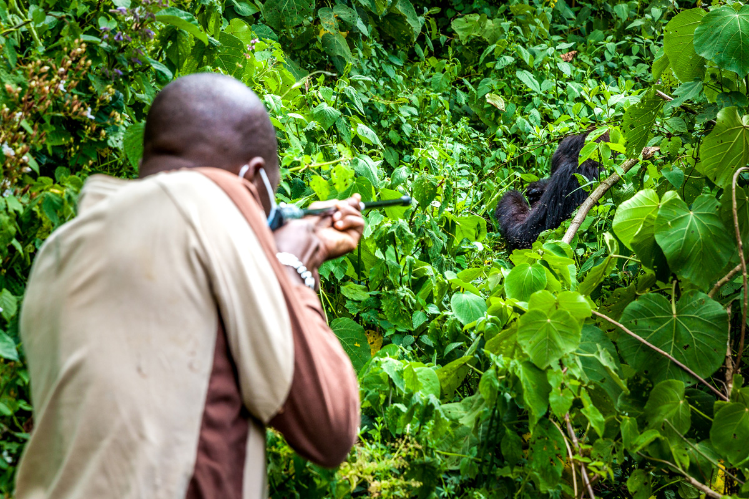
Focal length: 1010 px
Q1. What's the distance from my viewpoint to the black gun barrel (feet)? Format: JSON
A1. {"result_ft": 6.4}

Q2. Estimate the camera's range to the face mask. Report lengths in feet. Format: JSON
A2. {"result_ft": 6.0}

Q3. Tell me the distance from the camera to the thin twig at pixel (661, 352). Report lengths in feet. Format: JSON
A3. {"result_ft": 7.7}

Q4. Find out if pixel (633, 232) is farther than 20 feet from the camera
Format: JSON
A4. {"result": false}

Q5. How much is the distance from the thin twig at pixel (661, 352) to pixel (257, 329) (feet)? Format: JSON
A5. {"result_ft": 3.9}

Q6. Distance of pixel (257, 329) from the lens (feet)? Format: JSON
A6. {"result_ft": 5.0}

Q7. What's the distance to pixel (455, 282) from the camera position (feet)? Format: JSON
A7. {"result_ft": 8.7}

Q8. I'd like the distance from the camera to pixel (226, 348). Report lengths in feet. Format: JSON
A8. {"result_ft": 5.1}

